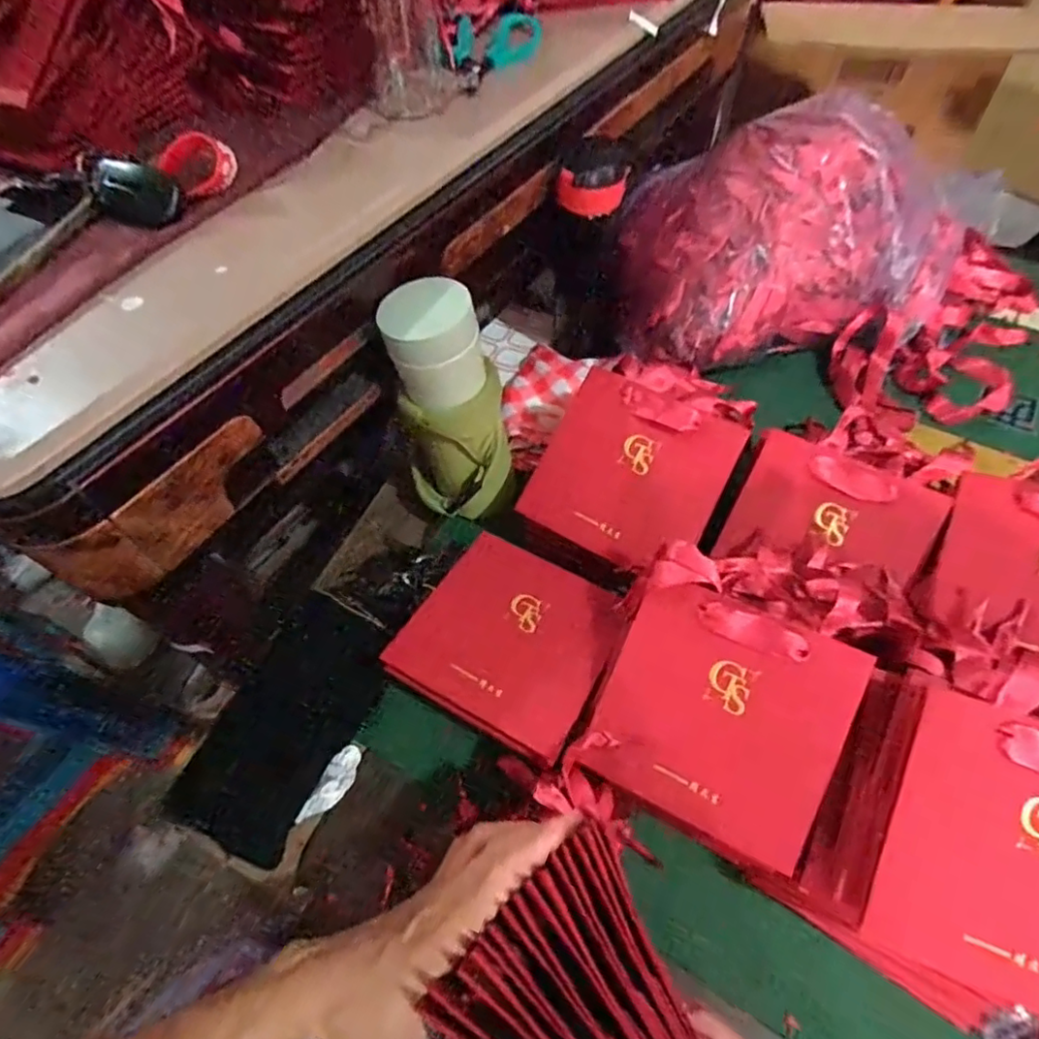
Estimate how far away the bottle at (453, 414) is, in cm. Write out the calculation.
Opposite edges: (420, 278), (476, 521)
Physical size ≈ 20.5 cm
Apparent size = √((476 - 420)² + (521 - 278)²) = 249 px
Focal length ≈ 610 px
Distance = focal length × physical size / apparent size = 610 × 20.5 / 249 = 50.2 cm
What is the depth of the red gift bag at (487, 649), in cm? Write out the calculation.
Opposite edges: (425, 599), (593, 688)
Physical size ≈ 14.0 cm
Apparent size = √((593 - 425)² + (688 - 599)²) = 190 px
Distance = focal length × physical size / apparent size = 610 × 14.0 / 190 = 44.9 cm
